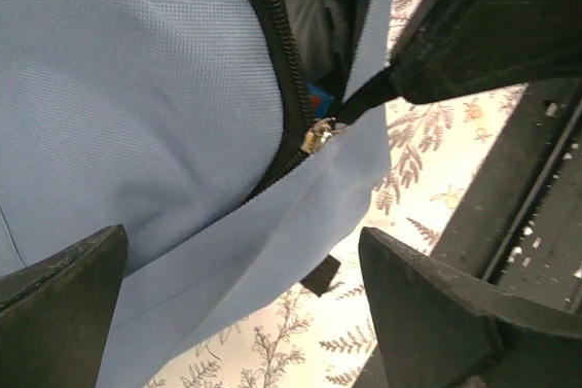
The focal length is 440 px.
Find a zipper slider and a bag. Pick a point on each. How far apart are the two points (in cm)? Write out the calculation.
Zipper slider: pixel (323, 130), depth ~ 14.7 cm
Bag: pixel (60, 79), depth ~ 16.4 cm
Gap across the image ~ 9.7 cm
Depth gap = 16.4 - 14.7 = 1.7 cm
Distance = sqrt(gap across the image**2 + depth gap**2) = sqrt(9.7**2 + 1.7**2) = 9.8 cm
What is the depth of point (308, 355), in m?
0.267
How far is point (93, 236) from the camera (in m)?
0.131
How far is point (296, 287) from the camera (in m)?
0.277
